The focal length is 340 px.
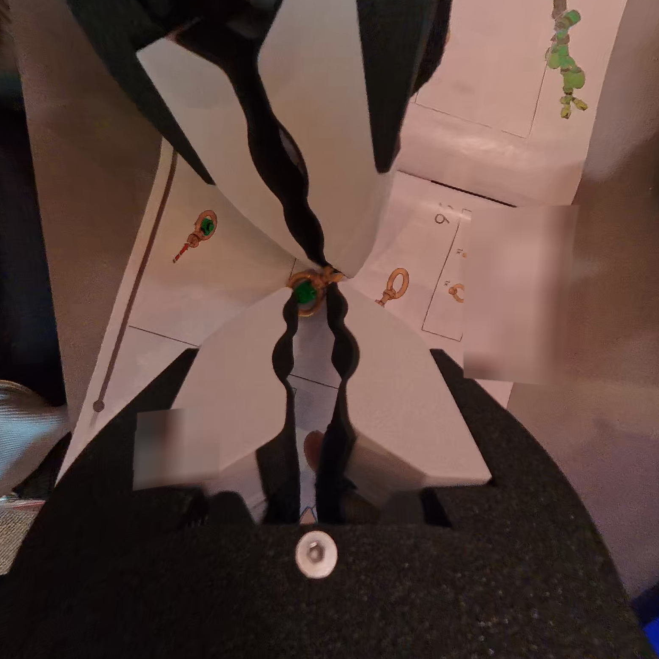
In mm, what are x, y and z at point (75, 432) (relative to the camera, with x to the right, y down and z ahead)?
(-111, 44, 147)

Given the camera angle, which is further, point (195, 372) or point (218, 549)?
point (195, 372)

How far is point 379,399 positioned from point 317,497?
0.311 ft

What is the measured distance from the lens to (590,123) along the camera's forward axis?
15.3 centimetres

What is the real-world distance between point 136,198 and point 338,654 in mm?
166

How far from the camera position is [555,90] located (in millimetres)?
152

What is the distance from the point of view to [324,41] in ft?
0.230

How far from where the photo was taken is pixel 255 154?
0.331 ft

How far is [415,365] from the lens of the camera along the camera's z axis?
90 mm

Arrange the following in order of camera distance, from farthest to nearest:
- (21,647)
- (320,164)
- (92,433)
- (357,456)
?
(92,433), (320,164), (357,456), (21,647)

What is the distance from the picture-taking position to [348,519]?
15.3 centimetres

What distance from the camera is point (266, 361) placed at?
89 mm

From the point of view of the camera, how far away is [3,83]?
7.98 inches

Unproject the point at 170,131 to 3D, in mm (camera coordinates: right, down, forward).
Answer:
(-50, -62, 103)

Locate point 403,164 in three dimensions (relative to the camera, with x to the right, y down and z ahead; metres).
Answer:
(0.032, -0.073, 0.149)

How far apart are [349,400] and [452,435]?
22 millimetres

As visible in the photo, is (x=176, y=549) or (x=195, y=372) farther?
(x=195, y=372)

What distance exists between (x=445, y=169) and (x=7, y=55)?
0.261 meters

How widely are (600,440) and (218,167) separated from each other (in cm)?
19.3

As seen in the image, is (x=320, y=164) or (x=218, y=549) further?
(x=320, y=164)

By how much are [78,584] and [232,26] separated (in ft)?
0.407

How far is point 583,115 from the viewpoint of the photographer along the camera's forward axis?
0.152 m

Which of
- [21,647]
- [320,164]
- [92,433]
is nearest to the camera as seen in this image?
[21,647]
